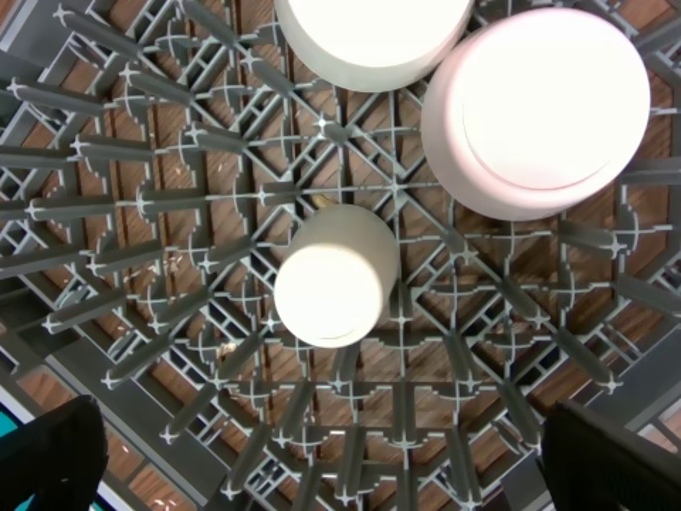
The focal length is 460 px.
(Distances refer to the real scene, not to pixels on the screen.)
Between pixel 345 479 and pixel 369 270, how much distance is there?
6.57 inches

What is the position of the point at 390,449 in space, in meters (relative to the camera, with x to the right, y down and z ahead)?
(0.040, 0.153, 0.366)

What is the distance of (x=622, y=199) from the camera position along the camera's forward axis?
310 mm

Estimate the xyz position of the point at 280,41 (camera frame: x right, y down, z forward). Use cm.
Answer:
(-4.2, -14.9, 31.9)

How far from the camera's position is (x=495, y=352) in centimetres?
33.8

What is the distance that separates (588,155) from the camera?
0.755ft

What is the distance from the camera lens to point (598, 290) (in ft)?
1.072

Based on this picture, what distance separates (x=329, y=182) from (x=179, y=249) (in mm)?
131

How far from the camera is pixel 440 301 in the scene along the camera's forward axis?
338mm

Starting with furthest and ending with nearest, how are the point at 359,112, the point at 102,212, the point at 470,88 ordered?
the point at 102,212 → the point at 359,112 → the point at 470,88

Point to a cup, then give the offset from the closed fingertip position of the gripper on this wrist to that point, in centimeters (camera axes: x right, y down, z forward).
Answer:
(328,291), offset (-0.2, -1.6, 14.1)

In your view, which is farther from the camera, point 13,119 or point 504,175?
point 13,119

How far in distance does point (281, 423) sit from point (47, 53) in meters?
0.314

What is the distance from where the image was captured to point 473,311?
1.099 ft

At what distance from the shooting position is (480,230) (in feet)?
1.083

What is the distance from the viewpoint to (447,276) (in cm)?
33.2

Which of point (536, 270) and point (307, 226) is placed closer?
point (307, 226)

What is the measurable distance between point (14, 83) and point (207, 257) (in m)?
0.157
